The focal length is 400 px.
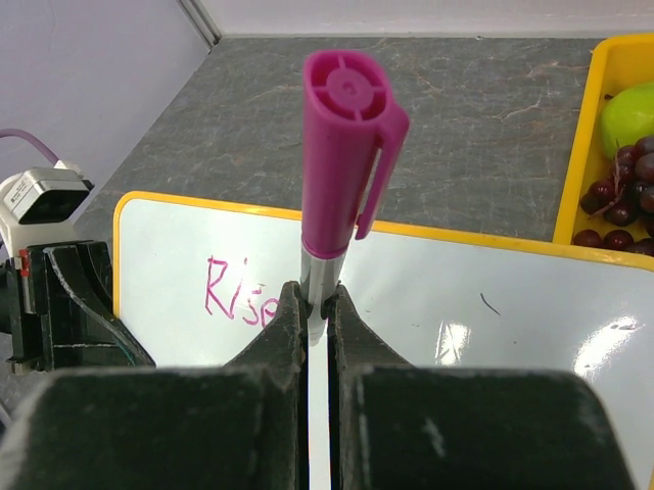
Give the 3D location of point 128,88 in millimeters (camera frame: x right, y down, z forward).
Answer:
(-370, -296, 743)

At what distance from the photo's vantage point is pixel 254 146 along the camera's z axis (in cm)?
58.3

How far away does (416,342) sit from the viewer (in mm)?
211

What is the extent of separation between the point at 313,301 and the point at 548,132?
15.68 inches

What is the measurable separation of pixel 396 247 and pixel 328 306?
0.099 metres

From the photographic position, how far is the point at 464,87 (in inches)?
19.08

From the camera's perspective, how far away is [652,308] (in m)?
0.166

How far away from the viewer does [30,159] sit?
648 mm

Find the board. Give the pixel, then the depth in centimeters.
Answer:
(491, 306), 19.4 centimeters

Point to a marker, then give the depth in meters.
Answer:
[347,153], 0.056 meters

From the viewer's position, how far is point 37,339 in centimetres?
30.3

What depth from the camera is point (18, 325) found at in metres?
0.294

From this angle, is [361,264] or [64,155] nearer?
[361,264]

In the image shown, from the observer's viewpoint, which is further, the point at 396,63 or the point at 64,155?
the point at 64,155

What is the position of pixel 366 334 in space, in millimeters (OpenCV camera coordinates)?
(10, 21, 96)

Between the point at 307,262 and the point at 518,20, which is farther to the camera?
the point at 518,20

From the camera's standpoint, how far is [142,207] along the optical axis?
29.1 cm

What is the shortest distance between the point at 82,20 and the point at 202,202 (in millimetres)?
610

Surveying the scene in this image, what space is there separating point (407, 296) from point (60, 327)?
269 mm
